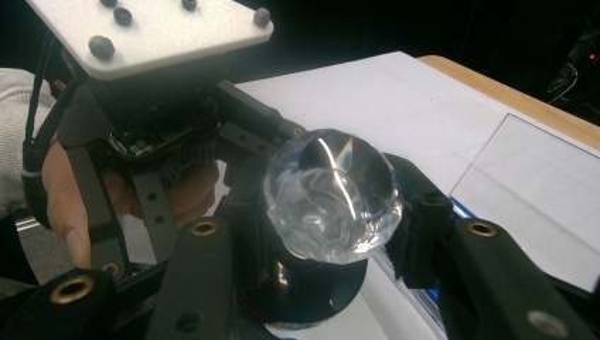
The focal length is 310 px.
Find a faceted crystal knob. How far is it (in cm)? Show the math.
Pixel: (334, 207)
Endpoints: (318, 131), (345, 262)
Size in pixels = √((345 − 318)² + (262 − 131)²) = 134 px
Real size ≈ 3.7 cm
Distance = focal length × real size / size in pixels = 310 × 3.7 / 134 = 8.6 cm
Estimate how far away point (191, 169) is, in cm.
15.7
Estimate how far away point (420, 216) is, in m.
0.07
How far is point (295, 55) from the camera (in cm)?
104.5
